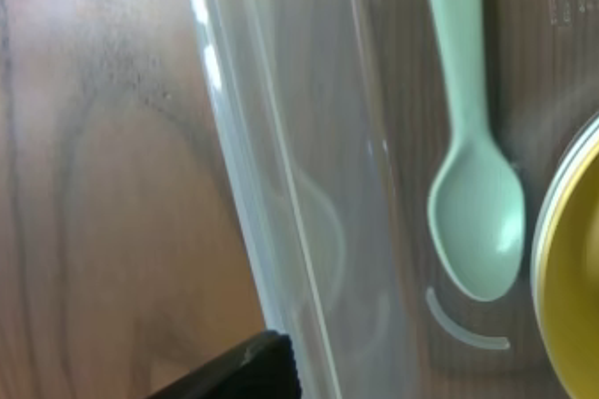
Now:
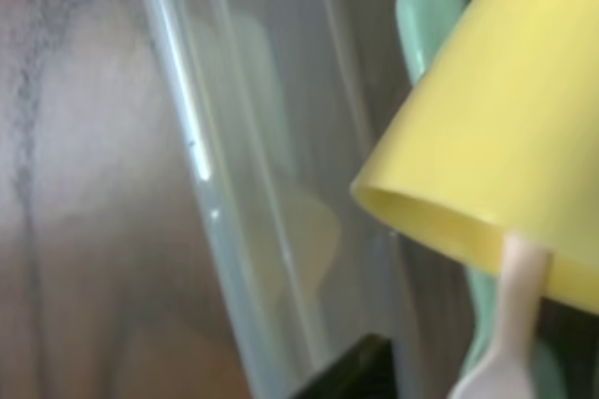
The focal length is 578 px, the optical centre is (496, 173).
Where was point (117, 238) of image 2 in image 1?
[85, 13]
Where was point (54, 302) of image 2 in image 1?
[23, 66]
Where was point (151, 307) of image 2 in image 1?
[113, 85]
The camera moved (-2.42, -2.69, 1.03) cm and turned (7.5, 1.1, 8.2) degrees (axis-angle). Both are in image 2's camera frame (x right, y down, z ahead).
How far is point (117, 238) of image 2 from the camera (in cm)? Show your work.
Same point in image 1: (85, 13)
Lens distortion: small
Corrected for the turn = (85, 13) rotated by (-7.5, -1.1, -8.2) degrees = (64, 150)
Disparity in y = 150 − 238 = -88 px
Pixels from centre = 150 − 173 = -23 px
Depth = (focal length × move down − pixels from centre × move ahead) ÷ disparity = (578 × (-2.69) − (-23) × 1.03) ÷ (-88) = (-1554.82 − (-23.69)) ÷ (-88) = -1531.13 ÷ (-88) = 17.4 cm
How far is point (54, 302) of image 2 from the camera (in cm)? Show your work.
Same point in image 1: (23, 66)
Lens distortion: too large to triangulate
Depth ≈ 17.1 cm
